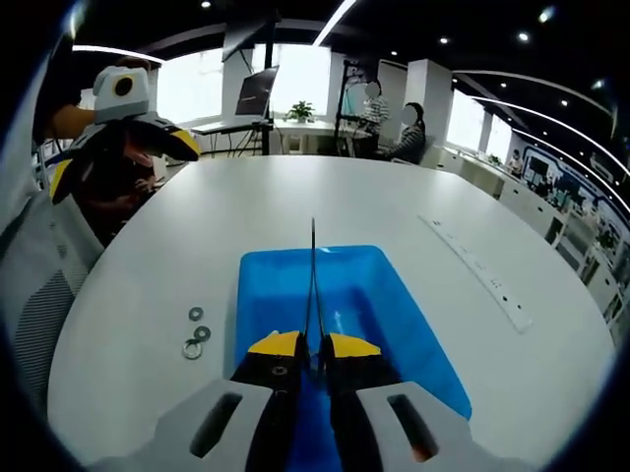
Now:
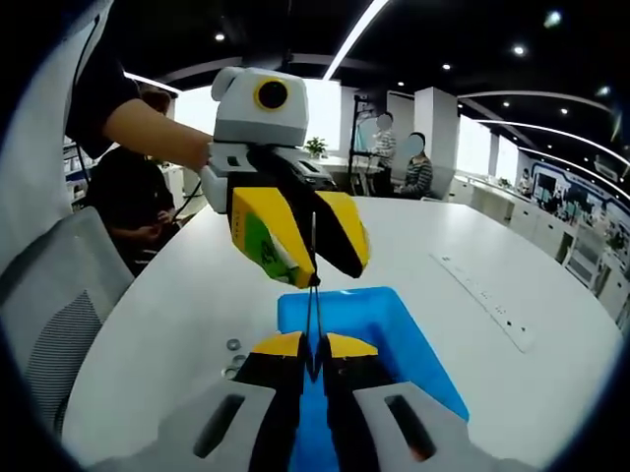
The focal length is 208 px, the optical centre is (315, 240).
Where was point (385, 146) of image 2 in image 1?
[375, 112]
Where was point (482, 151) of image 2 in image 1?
[474, 127]
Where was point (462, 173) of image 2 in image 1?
[452, 146]
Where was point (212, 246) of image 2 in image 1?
[186, 207]
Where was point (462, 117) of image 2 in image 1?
[456, 92]
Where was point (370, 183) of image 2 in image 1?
[356, 148]
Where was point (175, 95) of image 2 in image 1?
[158, 65]
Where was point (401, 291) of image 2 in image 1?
[389, 253]
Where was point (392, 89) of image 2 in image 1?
[384, 58]
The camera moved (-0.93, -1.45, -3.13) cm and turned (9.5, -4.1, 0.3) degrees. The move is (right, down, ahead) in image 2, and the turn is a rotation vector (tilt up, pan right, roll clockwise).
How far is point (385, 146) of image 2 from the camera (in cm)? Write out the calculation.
Match in image 1: (375, 112)
Lens distortion: too large to triangulate
Estimated depth ≈ 188.0 cm
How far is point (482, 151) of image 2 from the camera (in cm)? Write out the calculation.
Match in image 1: (474, 127)
Lens distortion: too large to triangulate
Estimated depth ≈ 376.6 cm
